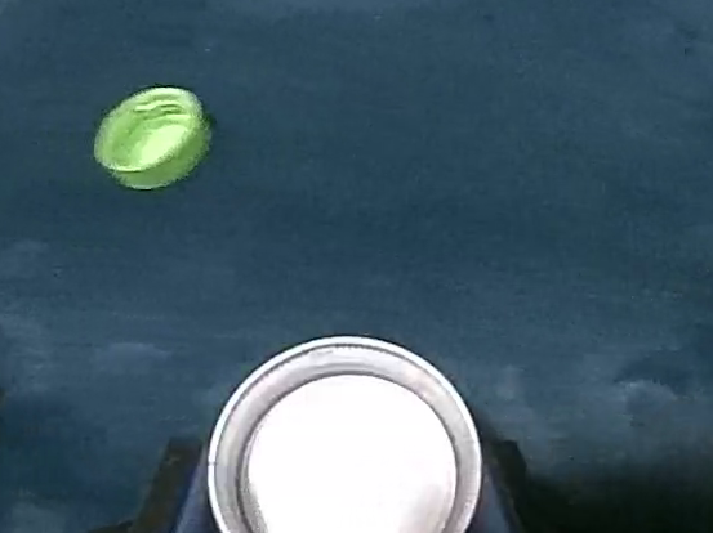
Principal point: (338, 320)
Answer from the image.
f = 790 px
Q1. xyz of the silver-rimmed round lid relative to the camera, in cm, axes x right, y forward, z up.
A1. (0.3, 12.0, -3.0)

